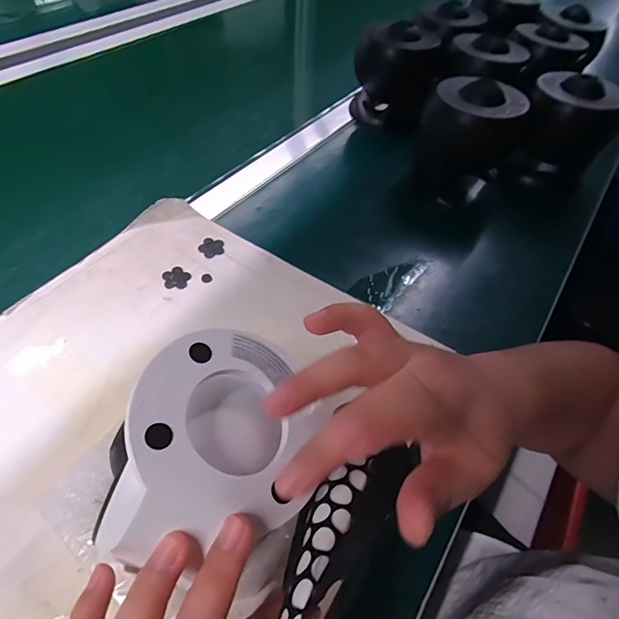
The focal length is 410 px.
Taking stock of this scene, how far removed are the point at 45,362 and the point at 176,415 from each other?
233 mm

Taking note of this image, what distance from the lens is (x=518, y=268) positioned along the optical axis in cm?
48.6

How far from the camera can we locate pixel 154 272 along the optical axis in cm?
40.8

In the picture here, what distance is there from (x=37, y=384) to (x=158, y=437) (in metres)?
0.226

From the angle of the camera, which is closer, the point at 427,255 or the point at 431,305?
the point at 431,305

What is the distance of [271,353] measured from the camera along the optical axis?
0.215 m

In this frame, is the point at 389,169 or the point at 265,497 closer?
the point at 265,497

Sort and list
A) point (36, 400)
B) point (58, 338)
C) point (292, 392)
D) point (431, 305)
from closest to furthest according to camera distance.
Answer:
1. point (292, 392)
2. point (36, 400)
3. point (58, 338)
4. point (431, 305)

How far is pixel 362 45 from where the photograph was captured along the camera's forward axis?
582mm

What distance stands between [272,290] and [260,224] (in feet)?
0.343

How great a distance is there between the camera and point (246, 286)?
0.408m

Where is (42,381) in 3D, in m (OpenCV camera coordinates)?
(-0.213, 0.058, 0.332)

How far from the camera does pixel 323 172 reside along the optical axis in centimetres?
53.8

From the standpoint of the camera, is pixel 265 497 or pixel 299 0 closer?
pixel 265 497

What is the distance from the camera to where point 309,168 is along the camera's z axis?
54.4cm

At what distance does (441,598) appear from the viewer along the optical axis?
1.258 ft

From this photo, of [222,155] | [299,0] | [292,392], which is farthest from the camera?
[299,0]

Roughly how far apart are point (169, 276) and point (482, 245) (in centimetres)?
35.6

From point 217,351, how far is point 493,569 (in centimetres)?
33.1

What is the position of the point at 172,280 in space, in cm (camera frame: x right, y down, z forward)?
(-13.3, -2.8, 40.5)

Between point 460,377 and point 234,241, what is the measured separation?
0.322 meters

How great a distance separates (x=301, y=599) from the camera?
159mm

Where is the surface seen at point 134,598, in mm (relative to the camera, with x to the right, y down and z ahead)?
(-61, 100, 144)
